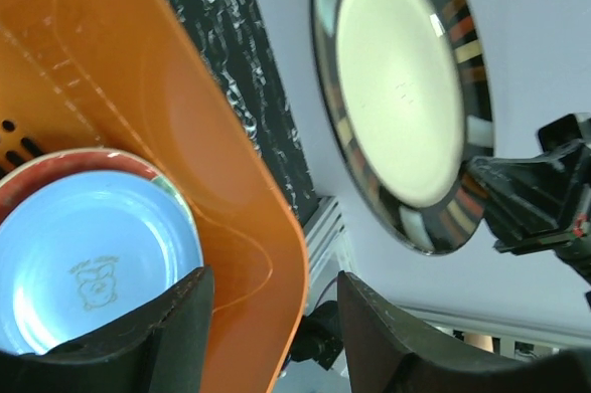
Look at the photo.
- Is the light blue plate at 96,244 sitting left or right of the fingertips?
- Left
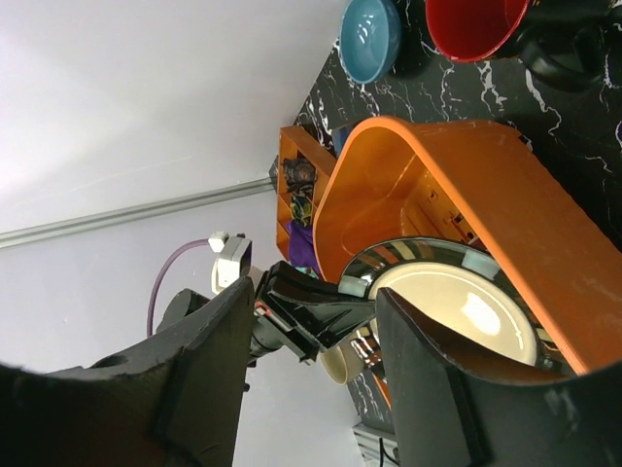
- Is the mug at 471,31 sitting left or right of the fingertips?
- Right
